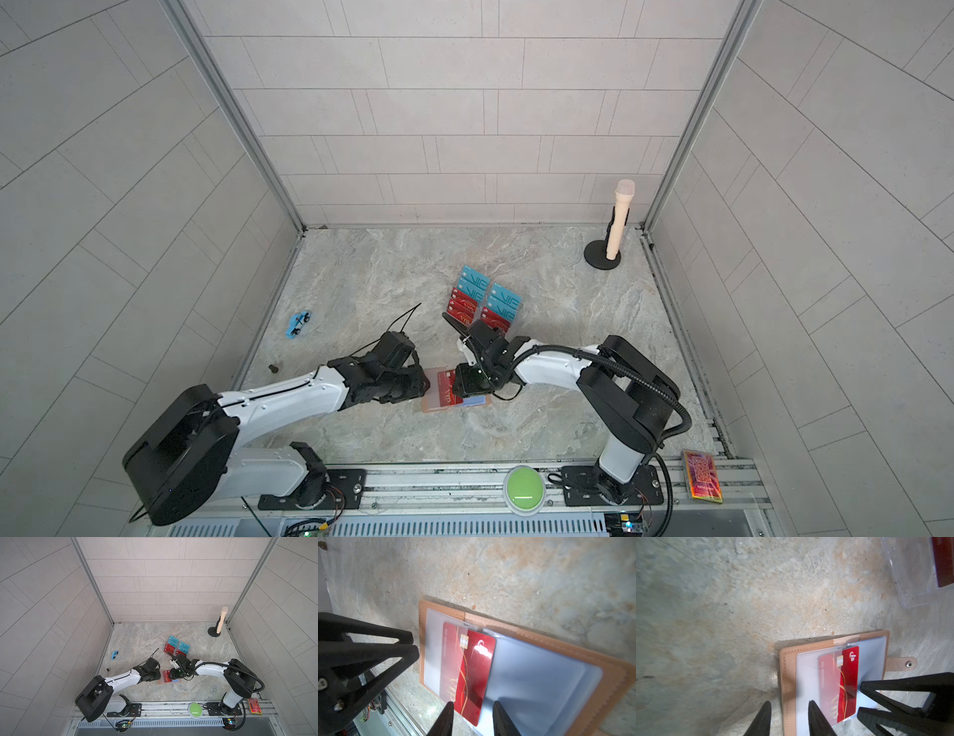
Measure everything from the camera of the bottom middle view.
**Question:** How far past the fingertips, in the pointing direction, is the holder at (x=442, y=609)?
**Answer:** Approx. 5.2 cm.

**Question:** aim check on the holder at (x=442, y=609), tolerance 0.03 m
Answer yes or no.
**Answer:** no

